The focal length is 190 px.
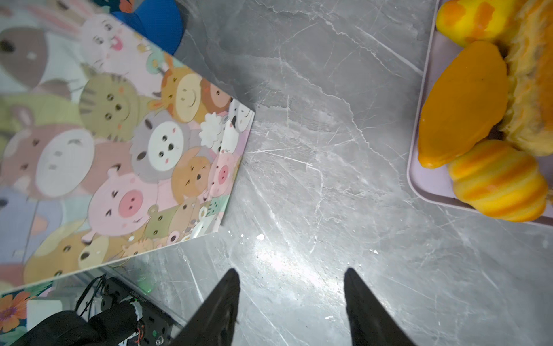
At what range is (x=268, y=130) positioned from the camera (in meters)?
0.33

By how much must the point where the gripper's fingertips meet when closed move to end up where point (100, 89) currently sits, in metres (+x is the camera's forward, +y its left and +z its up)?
(0.056, 0.147, 0.107)

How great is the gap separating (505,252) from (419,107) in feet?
0.61

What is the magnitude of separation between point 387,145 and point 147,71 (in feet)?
0.94

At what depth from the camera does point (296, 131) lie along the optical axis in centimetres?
31.7

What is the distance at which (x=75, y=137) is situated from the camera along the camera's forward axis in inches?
5.71

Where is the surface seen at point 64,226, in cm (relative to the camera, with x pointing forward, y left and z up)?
(15.4, 17.9, -4.4)

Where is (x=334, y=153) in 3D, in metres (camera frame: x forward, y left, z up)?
(0.295, -0.068, 0.019)

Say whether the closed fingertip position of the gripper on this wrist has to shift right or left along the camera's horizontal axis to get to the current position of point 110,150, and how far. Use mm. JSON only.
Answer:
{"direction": "left", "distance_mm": 154}

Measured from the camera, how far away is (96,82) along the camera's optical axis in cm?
14.8

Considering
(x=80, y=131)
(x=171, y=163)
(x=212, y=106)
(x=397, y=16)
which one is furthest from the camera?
(x=397, y=16)

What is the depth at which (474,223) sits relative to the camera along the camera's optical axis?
0.23 meters

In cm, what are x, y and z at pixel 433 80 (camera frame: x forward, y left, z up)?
(25.4, -18.8, 10.6)

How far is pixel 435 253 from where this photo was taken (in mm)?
244

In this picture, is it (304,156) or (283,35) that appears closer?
(304,156)

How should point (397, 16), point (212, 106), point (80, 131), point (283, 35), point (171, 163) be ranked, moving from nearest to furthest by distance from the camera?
1. point (80, 131)
2. point (171, 163)
3. point (212, 106)
4. point (397, 16)
5. point (283, 35)

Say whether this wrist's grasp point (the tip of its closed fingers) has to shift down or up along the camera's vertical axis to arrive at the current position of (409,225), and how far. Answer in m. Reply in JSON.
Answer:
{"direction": "down", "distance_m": 0.021}

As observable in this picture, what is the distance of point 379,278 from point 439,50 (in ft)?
0.97

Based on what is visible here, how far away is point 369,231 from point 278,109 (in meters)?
0.23

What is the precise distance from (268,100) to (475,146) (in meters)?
0.28

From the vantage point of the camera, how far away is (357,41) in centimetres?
29.3

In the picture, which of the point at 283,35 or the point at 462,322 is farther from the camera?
the point at 283,35

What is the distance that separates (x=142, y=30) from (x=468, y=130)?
1.892 ft

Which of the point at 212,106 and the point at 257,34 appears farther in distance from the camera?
the point at 257,34

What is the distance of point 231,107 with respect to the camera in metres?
0.29

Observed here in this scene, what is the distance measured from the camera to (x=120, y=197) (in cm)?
18.4

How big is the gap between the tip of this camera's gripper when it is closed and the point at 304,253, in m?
0.22
